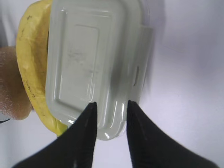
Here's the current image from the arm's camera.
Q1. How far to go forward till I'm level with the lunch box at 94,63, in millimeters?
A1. Around 48 millimetres

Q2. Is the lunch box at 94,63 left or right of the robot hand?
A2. Left

